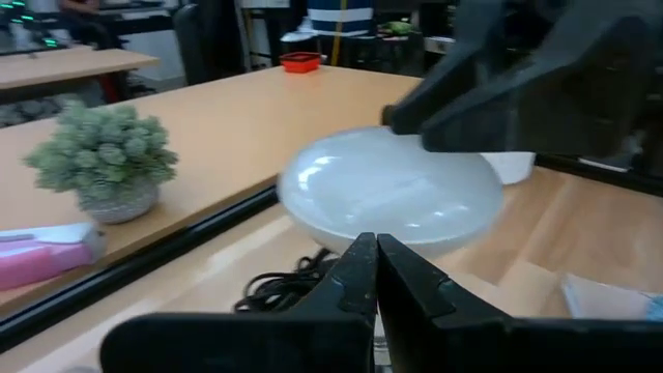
Prompt: Find which of the spot at x=338, y=120 and the spot at x=340, y=36 lies farther from the camera.
Response: spot at x=340, y=36

Prompt: Which is nearer to us in this shot, the spot at x=88, y=149 or the spot at x=427, y=168?
Response: spot at x=427, y=168

Prompt: Let me know the depth of the spot at x=617, y=154. (Unit: m) Round it.
Response: 0.13

Prompt: Please tell me the depth of the spot at x=159, y=95 as seen from the camera. (Unit: m) Round it.
Response: 1.01

Prompt: In this picture, how far from the camera is the spot at x=136, y=41 (m)? Round it.
Response: 2.91

